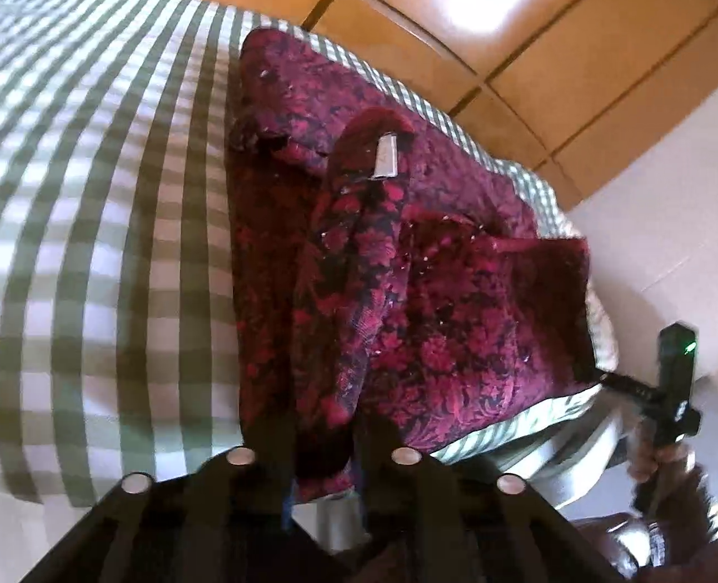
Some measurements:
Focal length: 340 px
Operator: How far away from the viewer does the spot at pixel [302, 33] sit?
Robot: approximately 44.1 cm
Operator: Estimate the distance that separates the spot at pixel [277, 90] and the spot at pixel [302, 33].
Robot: approximately 36.2 cm
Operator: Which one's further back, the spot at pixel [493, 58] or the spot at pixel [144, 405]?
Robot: the spot at pixel [493, 58]
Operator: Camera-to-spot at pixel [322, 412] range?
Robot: approximately 10.3 cm
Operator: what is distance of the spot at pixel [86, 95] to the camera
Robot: approximately 16.2 cm
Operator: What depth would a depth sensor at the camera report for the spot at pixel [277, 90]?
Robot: approximately 21.3 cm
